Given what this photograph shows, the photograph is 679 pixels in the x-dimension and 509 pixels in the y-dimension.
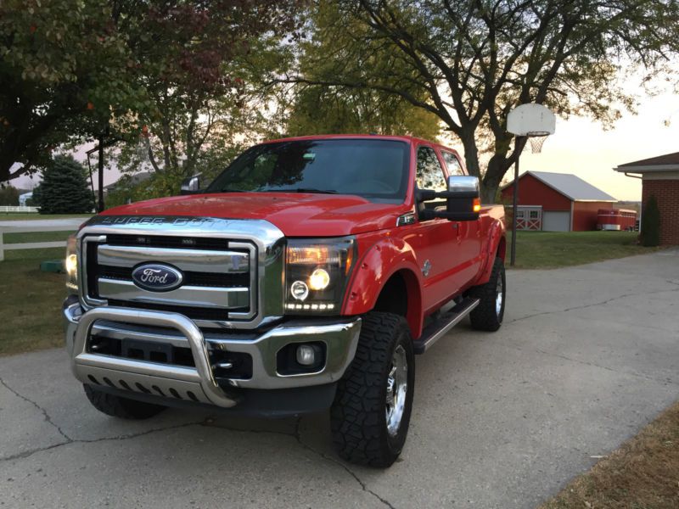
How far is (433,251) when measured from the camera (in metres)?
4.20

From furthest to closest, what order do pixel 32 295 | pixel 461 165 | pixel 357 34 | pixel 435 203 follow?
pixel 357 34 > pixel 32 295 > pixel 461 165 > pixel 435 203

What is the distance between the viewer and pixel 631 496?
114 inches

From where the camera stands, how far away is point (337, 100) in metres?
19.1

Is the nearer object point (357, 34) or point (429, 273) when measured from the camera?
point (429, 273)

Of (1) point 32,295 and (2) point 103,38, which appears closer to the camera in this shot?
(2) point 103,38

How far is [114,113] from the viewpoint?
26.1 ft

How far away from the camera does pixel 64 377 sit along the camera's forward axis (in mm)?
4875

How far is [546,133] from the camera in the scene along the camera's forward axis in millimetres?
13828

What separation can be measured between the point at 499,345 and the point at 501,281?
1077mm

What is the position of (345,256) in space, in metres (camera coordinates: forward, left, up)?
(2.85, -0.03, -0.01)

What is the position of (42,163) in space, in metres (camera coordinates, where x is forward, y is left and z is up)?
(12.63, 6.80, 2.09)

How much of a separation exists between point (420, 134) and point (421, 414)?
23.3 metres

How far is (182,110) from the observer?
34.8 feet

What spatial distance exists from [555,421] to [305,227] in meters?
2.45

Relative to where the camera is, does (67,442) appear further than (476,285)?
No

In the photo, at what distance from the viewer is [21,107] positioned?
887 centimetres

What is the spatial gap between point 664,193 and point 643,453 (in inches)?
770

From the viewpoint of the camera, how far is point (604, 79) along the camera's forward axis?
17422 millimetres

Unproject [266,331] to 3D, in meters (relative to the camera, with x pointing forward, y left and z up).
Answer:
(2.75, 0.36, -0.38)

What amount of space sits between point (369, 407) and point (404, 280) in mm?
1022

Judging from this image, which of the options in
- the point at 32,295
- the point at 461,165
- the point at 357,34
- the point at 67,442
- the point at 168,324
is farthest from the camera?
the point at 357,34

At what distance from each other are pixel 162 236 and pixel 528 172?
54.4 metres
